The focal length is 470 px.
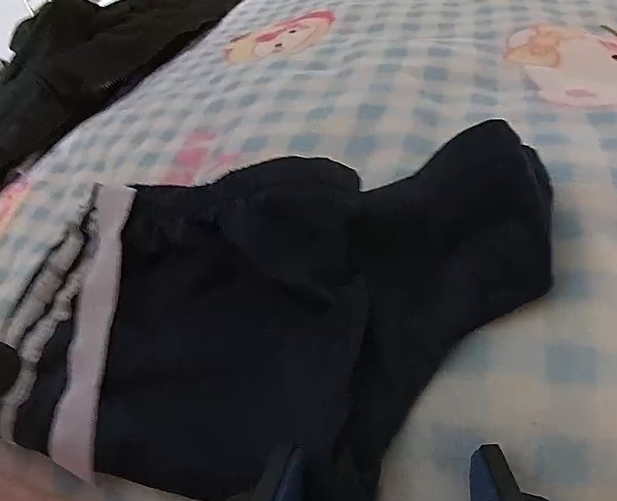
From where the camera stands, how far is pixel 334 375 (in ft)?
0.42

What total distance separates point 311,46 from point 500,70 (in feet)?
0.56

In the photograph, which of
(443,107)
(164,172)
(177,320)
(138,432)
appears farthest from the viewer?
(164,172)

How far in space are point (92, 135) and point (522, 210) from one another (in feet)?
1.17

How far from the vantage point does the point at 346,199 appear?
0.16 m

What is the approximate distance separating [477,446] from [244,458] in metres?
0.07

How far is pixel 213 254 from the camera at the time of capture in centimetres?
17.0

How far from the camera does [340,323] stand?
139 mm

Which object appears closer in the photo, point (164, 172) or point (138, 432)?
point (138, 432)

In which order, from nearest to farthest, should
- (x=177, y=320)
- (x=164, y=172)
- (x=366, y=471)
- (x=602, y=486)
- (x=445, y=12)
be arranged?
(x=602, y=486)
(x=366, y=471)
(x=177, y=320)
(x=164, y=172)
(x=445, y=12)

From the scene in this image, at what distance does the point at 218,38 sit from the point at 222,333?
444 mm

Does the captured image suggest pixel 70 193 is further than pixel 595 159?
Yes

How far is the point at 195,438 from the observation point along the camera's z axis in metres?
0.13

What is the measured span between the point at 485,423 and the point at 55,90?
474 millimetres

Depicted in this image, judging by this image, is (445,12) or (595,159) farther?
(445,12)

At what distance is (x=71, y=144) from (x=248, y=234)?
0.30 m

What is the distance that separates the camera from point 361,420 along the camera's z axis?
0.12 meters

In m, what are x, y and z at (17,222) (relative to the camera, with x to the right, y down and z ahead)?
(-0.222, -0.031, 0.307)

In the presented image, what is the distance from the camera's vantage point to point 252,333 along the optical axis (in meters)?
0.15

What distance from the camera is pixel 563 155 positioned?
17.1 centimetres

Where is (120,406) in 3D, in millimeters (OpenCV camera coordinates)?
(-67, 50, 146)

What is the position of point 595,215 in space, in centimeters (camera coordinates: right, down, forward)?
(10.0, -1.6, 14.3)

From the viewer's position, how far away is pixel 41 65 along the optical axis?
15.35 inches
